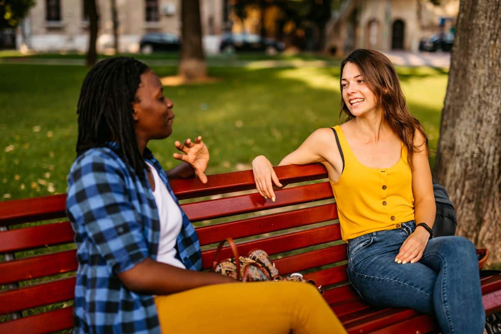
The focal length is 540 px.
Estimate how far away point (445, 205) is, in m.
3.10
